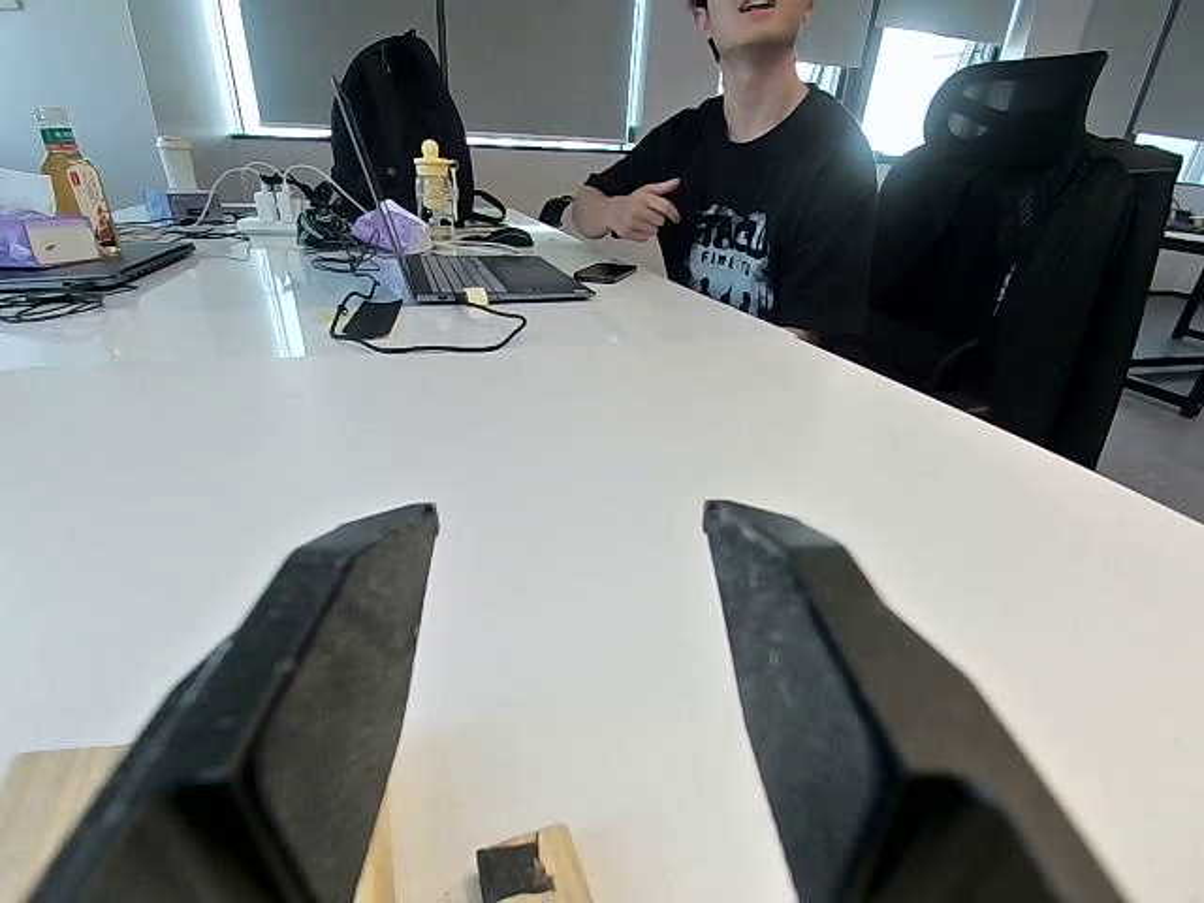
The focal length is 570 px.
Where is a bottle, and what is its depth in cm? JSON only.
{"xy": [72, 174], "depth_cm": 72.3}
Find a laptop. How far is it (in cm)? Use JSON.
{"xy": [516, 283], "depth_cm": 77.3}
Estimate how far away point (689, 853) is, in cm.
13.9
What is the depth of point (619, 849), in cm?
14.0
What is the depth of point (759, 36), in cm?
80.3
